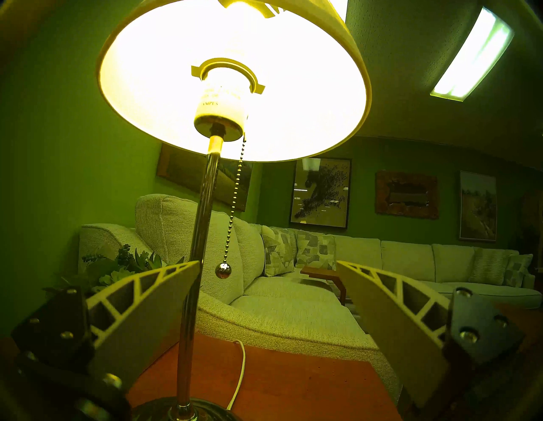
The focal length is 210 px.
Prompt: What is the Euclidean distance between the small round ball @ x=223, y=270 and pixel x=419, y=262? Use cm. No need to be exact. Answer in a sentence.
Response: My estimate is 279 cm.

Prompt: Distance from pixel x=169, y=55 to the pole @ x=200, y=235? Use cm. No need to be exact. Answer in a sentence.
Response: That's roughly 14 cm.

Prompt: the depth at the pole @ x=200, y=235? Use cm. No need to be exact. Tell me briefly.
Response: Approximately 16 cm.

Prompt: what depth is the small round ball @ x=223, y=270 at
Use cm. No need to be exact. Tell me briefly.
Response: Close to 17 cm.

